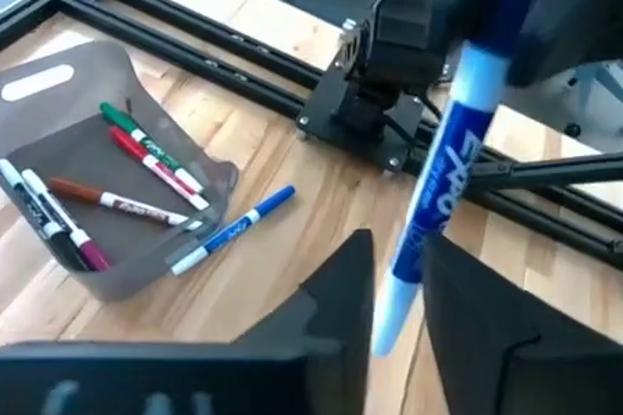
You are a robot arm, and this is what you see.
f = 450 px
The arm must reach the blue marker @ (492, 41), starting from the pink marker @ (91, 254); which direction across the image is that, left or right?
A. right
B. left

A

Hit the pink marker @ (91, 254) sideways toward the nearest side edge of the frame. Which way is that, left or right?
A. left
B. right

A

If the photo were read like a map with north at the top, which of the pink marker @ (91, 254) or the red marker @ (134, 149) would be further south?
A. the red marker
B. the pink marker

B

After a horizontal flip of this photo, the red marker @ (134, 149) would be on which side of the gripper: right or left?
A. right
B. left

A

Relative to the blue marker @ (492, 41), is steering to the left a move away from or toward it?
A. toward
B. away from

B

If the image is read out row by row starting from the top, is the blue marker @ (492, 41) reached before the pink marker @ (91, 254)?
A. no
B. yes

B

